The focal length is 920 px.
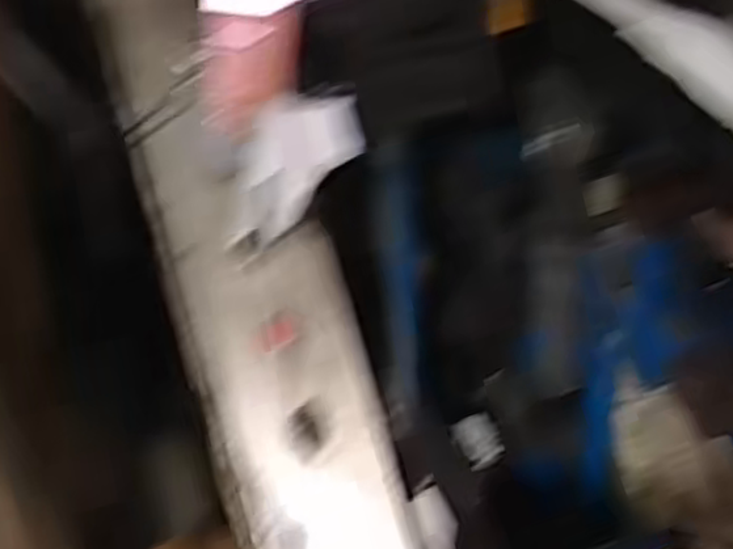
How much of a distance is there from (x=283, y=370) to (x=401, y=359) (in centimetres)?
12.1

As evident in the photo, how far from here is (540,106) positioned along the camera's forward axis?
0.77m

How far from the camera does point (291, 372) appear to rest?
0.90 meters

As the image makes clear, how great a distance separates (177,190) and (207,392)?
0.20 m

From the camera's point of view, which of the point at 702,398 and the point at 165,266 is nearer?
the point at 702,398

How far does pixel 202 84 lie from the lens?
876mm

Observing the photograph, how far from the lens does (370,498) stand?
869 millimetres

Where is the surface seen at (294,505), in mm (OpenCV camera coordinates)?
(-62, 207, 866)

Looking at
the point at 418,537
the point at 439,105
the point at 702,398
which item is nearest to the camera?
the point at 702,398

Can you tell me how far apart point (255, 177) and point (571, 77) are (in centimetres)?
26.6

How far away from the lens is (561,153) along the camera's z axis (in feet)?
2.54

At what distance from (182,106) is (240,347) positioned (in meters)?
0.23

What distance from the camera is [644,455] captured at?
90.4cm

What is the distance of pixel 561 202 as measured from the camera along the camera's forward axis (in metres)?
0.80

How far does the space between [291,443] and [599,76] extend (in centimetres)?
44.0

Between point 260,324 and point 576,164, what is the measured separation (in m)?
0.34

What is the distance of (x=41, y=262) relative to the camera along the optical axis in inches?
45.86

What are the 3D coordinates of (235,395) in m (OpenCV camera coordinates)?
(-0.119, 0.110, 0.891)

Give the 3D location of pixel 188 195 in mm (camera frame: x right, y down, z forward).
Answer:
(-171, -79, 927)

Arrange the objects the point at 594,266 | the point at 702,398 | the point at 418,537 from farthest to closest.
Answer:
the point at 418,537
the point at 594,266
the point at 702,398

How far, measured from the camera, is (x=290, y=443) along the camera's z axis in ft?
2.89

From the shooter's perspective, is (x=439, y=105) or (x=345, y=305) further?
(x=345, y=305)
